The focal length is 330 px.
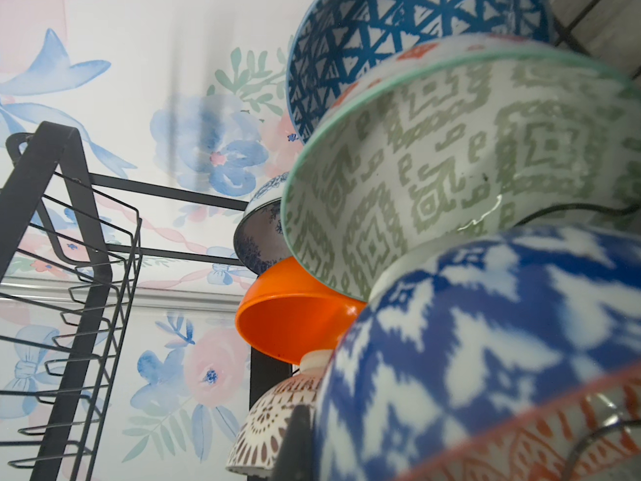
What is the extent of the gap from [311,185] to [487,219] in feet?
0.30

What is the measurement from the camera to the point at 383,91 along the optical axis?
8.1 cm

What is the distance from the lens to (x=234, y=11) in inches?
11.09

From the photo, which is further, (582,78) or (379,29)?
(379,29)

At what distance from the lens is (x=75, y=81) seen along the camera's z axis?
1.061 feet

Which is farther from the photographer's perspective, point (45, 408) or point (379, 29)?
point (45, 408)

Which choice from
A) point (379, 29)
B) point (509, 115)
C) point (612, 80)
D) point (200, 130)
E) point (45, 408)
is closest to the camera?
point (612, 80)

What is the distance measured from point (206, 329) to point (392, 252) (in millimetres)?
630

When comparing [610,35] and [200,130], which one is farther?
[200,130]

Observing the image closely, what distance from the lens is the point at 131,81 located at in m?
0.33

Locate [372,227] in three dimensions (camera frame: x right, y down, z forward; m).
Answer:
(0.026, -0.006, 0.169)

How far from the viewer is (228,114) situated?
1.191 ft

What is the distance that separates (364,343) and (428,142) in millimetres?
111

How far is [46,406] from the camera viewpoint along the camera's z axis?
1.803ft

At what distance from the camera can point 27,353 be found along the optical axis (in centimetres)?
57.5

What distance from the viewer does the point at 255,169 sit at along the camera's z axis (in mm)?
432

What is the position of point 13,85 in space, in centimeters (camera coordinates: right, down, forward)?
(-30.2, -14.4, 32.2)

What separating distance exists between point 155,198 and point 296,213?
1.349 feet

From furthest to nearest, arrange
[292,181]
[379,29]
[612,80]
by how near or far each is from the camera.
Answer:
[379,29]
[292,181]
[612,80]

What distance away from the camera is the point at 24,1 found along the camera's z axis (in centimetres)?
26.7

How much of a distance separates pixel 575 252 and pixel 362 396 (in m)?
0.04

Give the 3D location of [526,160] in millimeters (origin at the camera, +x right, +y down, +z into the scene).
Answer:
(87, -32, 139)

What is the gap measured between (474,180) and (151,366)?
0.67 m
